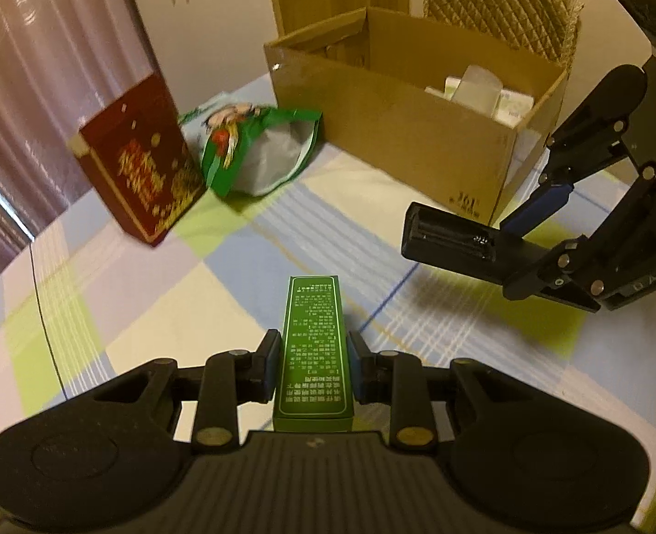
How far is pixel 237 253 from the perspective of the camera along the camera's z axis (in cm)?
33.2

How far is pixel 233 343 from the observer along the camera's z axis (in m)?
0.28

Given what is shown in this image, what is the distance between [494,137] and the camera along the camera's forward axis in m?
0.23

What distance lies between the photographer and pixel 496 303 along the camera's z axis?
274 mm

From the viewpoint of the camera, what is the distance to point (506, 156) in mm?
238

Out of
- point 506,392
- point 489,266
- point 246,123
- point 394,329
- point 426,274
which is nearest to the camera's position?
point 506,392

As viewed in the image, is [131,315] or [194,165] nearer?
[131,315]

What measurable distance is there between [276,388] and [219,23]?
84.7cm

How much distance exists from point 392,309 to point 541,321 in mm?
137

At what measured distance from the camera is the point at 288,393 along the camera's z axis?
115 millimetres

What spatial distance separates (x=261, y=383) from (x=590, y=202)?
1.378 feet

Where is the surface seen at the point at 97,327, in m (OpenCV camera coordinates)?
(-0.240, 0.065, 0.297)

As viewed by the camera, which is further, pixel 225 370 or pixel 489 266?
pixel 489 266

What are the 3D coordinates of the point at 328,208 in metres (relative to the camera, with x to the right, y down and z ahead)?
(0.001, -0.060, 0.354)

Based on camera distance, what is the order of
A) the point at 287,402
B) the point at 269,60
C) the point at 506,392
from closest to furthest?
1. the point at 506,392
2. the point at 287,402
3. the point at 269,60

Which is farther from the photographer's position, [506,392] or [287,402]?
[287,402]

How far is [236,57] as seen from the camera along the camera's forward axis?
70.1 cm

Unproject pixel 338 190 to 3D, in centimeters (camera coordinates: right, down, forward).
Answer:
(1.2, -8.2, 36.7)

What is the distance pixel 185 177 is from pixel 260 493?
0.36 meters

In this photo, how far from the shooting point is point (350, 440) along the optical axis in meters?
0.06

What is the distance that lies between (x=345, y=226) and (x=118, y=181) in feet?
0.74

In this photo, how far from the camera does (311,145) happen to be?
387 millimetres

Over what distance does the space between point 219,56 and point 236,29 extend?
0.14m
